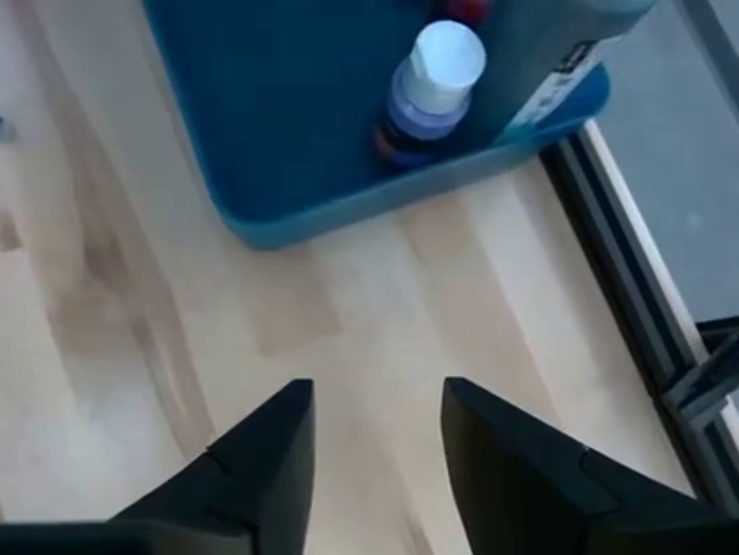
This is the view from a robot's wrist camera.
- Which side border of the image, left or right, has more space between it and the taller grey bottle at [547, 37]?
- left
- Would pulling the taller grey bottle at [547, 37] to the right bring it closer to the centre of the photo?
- no
